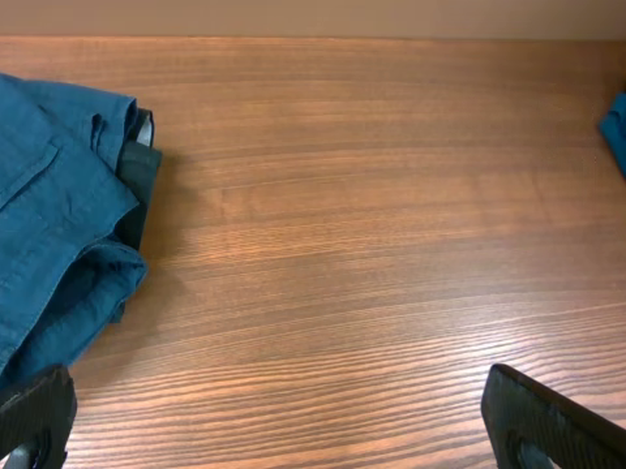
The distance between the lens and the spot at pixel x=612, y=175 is 71 centimetres.
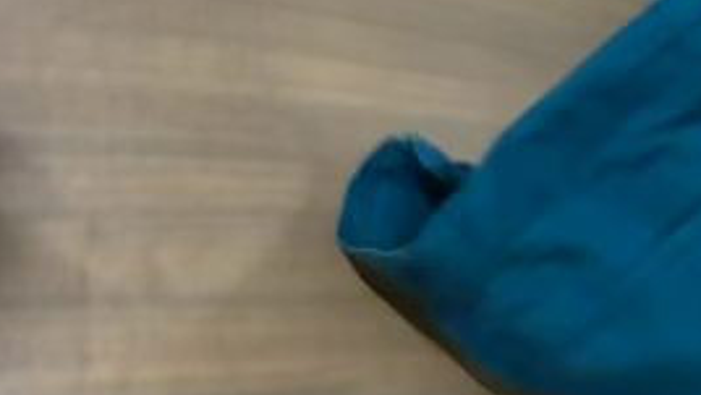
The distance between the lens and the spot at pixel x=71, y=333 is 45 centimetres.
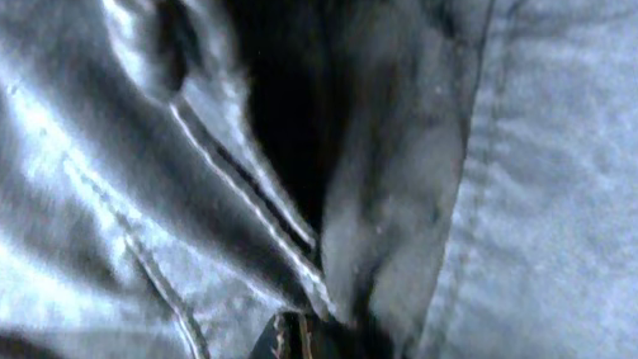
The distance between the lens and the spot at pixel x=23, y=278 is 15 centimetres.
